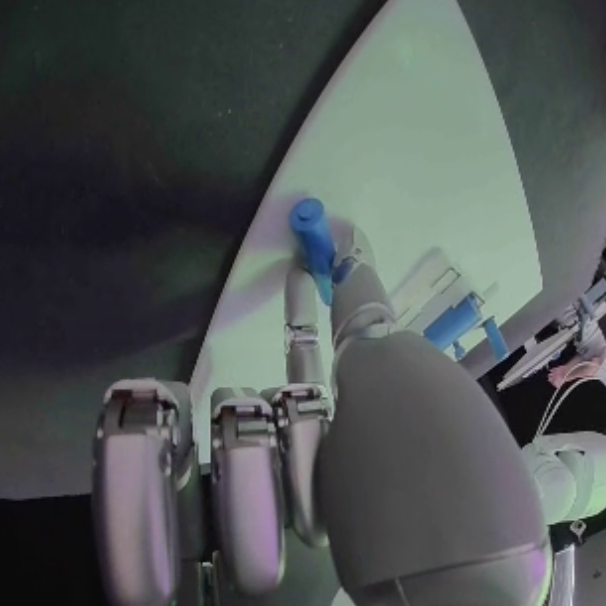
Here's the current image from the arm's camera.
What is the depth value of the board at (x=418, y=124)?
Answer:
3.7 inches
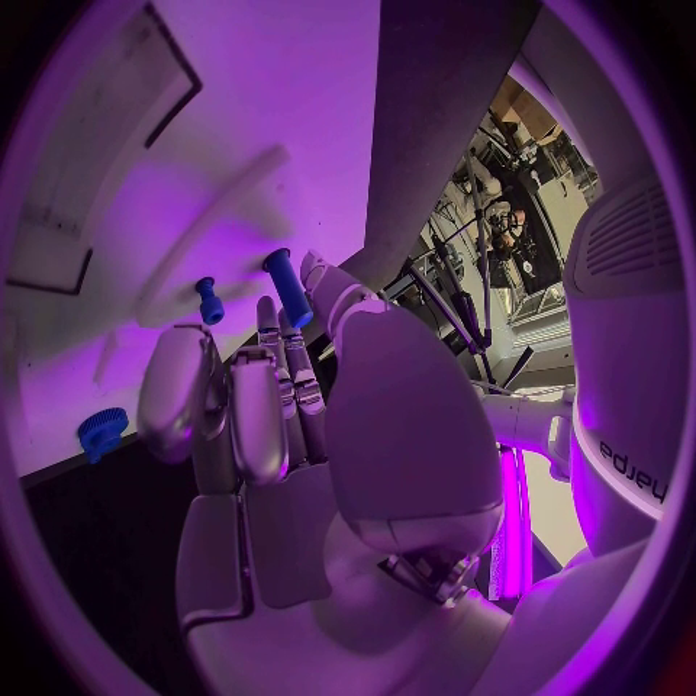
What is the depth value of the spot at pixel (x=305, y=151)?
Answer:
3.0 inches
